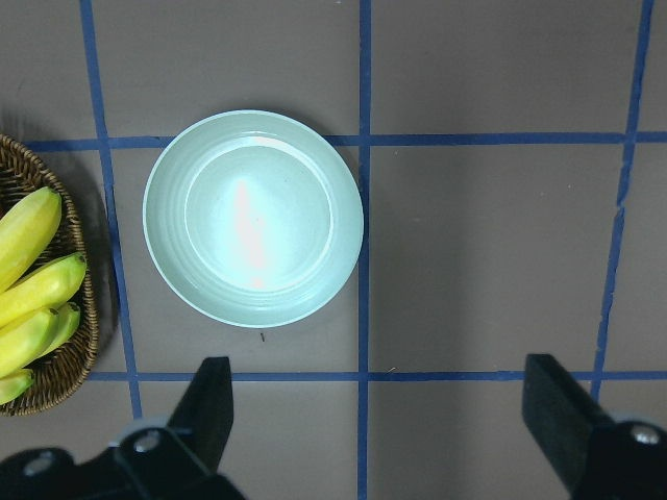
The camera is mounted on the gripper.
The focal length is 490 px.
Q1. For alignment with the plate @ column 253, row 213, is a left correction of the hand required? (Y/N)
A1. Y

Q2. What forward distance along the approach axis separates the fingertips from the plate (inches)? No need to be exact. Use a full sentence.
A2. The remaining forward travel before the fingers are even with the plate is 12 in.

